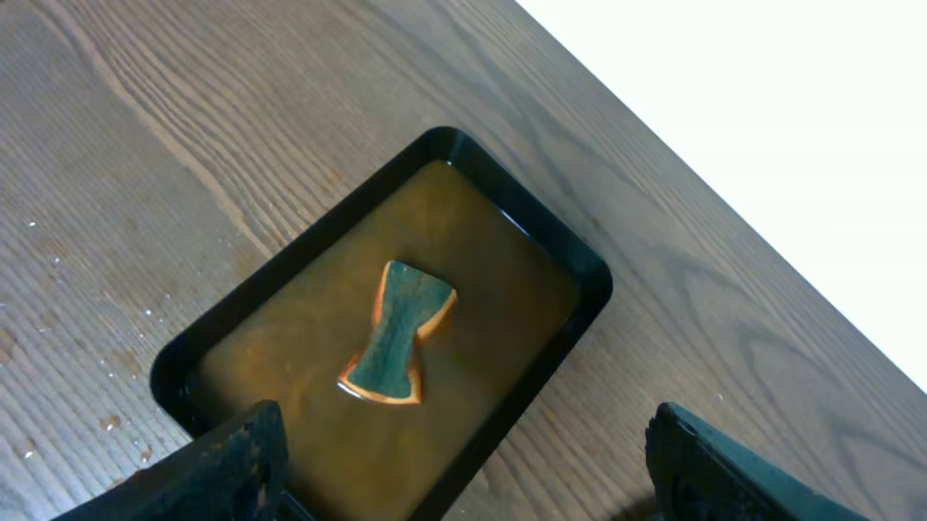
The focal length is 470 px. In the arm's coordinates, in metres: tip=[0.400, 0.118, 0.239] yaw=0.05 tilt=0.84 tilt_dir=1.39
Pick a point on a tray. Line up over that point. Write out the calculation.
Tray: at (252, 306)
Going straight down, the gripper lands at: (372, 430)
Error right in the picture ≈ -0.086 m
Error up in the picture ≈ 0.077 m
Picture right, in the arm's axes = (cos(yaw), sin(yaw)) = (cos(0.05), sin(0.05)) = (0.999, 0.050)
Picture up, in the arm's axes = (-sin(yaw), cos(yaw)) = (-0.050, 0.999)
Move = error right × picture right + error up × picture up = -0.086 × (0.999, 0.050) + 0.077 × (-0.050, 0.999) = (-0.090, 0.073) m
Target = tip + move = (0.400, 0.118) + (-0.090, 0.073) = (0.310, 0.191) m
Length of the move = √((-0.090)² + 0.073²) = 0.116 m
Lined up before the move (within 0.02 m)? 0.116 ≥ 0.02, so no
